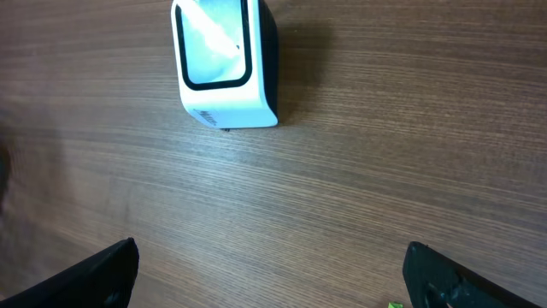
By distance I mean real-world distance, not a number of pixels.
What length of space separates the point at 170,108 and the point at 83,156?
0.536 ft

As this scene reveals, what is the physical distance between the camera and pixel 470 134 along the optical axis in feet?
0.76

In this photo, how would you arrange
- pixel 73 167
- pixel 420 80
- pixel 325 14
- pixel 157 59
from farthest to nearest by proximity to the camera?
1. pixel 73 167
2. pixel 157 59
3. pixel 325 14
4. pixel 420 80

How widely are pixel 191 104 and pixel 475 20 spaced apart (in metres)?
0.27

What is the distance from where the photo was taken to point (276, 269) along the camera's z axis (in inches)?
10.79

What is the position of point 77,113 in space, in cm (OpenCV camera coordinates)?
(-29.1, -6.0, 41.4)

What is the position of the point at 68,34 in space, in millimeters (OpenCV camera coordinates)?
(-330, -193, 448)

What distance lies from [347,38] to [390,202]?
16.5 cm

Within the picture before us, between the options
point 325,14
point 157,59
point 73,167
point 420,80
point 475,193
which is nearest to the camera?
point 475,193

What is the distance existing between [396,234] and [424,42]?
0.18 meters

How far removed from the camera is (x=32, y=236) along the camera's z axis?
413 millimetres

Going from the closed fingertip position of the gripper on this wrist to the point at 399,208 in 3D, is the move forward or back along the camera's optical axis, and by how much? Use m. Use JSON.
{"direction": "forward", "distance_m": 0.147}

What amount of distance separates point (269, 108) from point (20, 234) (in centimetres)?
45.1

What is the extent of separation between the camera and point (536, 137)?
21.4 cm

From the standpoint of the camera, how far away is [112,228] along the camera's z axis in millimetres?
358

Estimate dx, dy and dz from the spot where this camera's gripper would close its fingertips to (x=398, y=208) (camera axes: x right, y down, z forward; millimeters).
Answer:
(112, 14, 148)

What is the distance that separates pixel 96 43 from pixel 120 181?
0.22 metres

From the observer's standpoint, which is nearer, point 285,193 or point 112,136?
point 285,193

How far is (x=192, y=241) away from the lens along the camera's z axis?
0.31 meters

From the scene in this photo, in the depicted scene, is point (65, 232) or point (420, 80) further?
point (65, 232)

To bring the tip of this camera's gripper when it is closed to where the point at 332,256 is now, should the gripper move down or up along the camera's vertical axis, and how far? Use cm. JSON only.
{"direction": "down", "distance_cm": 6.1}

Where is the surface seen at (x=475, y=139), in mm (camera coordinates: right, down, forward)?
(170, -12, 228)

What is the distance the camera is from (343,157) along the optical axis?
10.44 inches

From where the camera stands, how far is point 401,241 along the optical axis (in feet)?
0.78

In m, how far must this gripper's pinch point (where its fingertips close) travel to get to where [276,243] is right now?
0.19

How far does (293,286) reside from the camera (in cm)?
26.6

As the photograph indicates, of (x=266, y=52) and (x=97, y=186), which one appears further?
(x=97, y=186)
